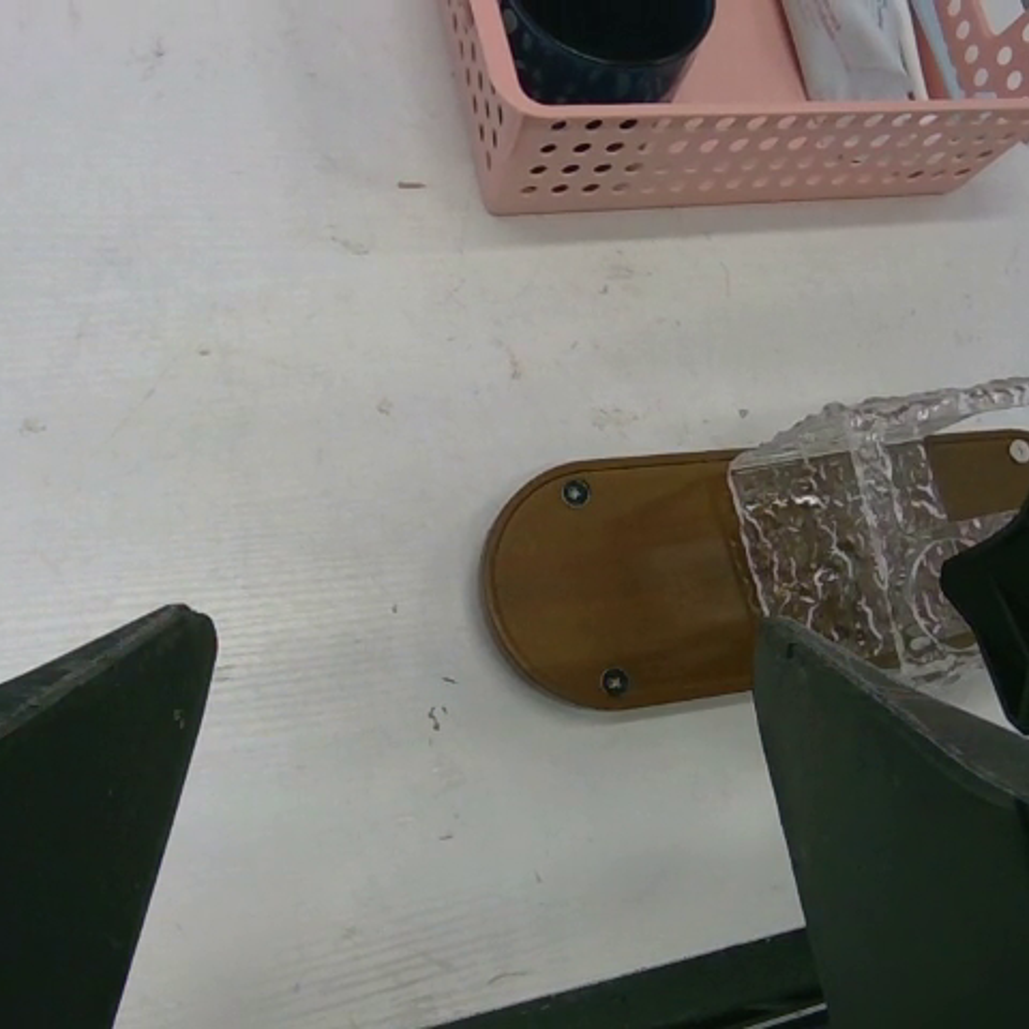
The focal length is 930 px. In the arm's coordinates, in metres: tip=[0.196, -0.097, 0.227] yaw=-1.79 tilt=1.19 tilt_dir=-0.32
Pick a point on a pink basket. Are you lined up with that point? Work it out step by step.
Pink basket: at (738, 144)
Where the gripper would land, going straight down: (353, 730)
Offset right in the image ≈ 0.145 m
Offset up in the image ≈ 0.251 m
Image right, in the arm's axes = (cos(yaw), sin(yaw)) = (cos(-1.79), sin(-1.79)) = (-0.217, -0.976)
Image up, in the arm's axes = (-sin(yaw), cos(yaw)) = (0.976, -0.217)
Move = offset right × image right + offset up × image up = 0.145 × (-0.217, -0.976) + 0.251 × (0.976, -0.217) = (0.214, -0.196) m
Goal = tip + move = (0.196, -0.097) + (0.214, -0.196) = (0.410, -0.293) m
Distance to move = √(0.214² + (-0.196)²) = 0.290 m
Lined up (within 0.02 m)? 0.290 ≥ 0.02, so no
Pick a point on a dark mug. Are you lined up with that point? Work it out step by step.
Dark mug: at (605, 52)
Where the gripper would land, going straight down: (353, 730)
Offset right in the image ≈ 0.078 m
Offset up in the image ≈ 0.267 m
Image right, in the arm's axes = (cos(yaw), sin(yaw)) = (cos(-1.79), sin(-1.79)) = (-0.217, -0.976)
Image up, in the arm's axes = (-sin(yaw), cos(yaw)) = (0.976, -0.217)
Move = offset right × image right + offset up × image up = 0.078 × (-0.217, -0.976) + 0.267 × (0.976, -0.217) = (0.244, -0.134) m
Goal = tip + move = (0.196, -0.097) + (0.244, -0.134) = (0.440, -0.231) m
Distance to move = √(0.244² + (-0.134)²) = 0.278 m
Lined up (within 0.02 m)? 0.278 ≥ 0.02, so no
